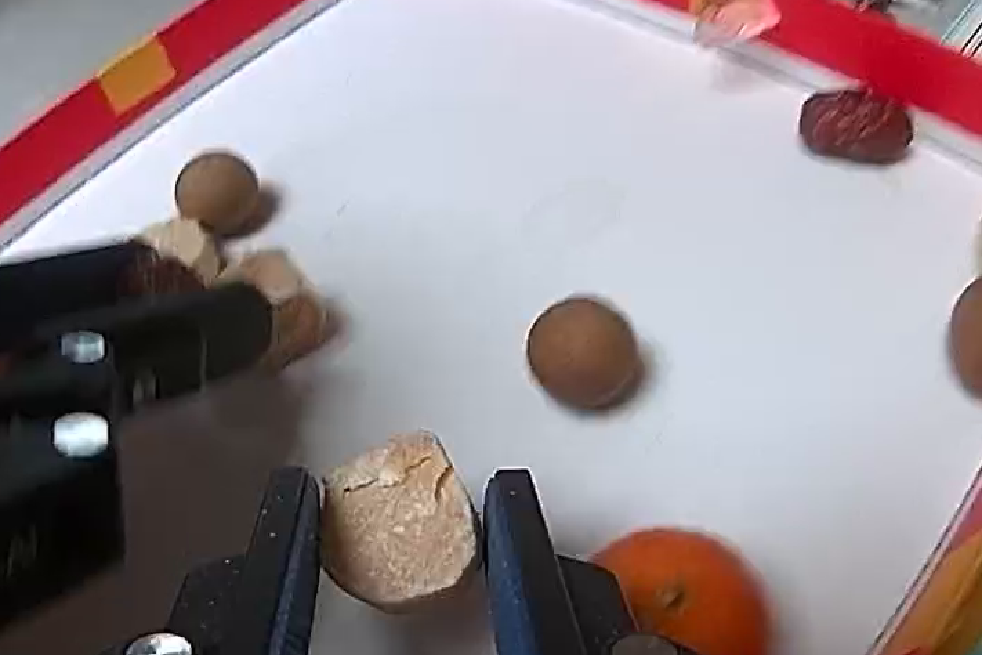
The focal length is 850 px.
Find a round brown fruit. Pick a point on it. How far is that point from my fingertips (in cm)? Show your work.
Where the fingertips would meet: pixel (406, 507), depth: about 12.9 cm
Round brown fruit: pixel (583, 351), depth: about 15.2 cm
Ahead = object depth - fingertip depth = 15.2 - 12.9 = 2.3 cm
Right of the fingertips: about 3.2 cm
Down from the fingertips: about -2.2 cm
Total distance = sqrt(ahead^2 + right^2 + down^2) = sqrt(2.3^2 + 3.2^2 + (-2.2)^2) = 4.5 cm
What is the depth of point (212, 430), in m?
0.183
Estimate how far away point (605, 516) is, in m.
0.148
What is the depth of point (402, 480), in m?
0.119
